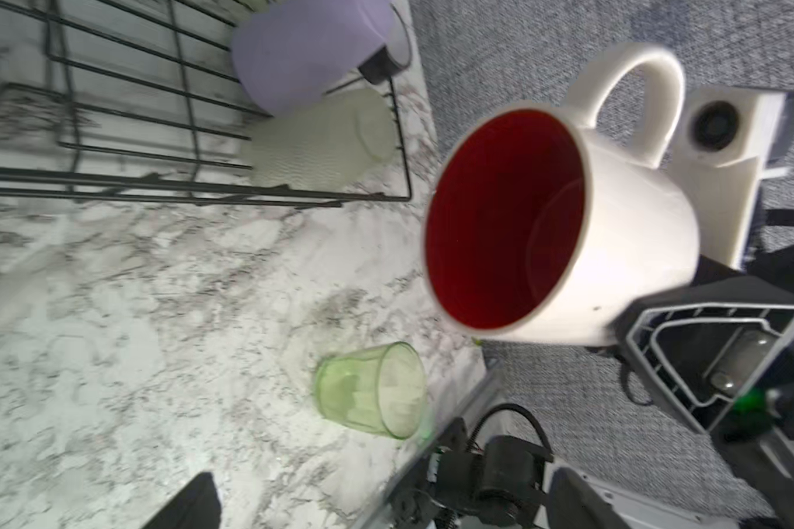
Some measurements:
[INFO] 3D distance between the cup at (369, 386) and the handle at (630, 55): 27.7 centimetres.
[INFO] the cup at (369, 386) tip-to-tip length: 10.7 centimetres.
[INFO] which nearer the handle or the cup at (369, 386): The handle.
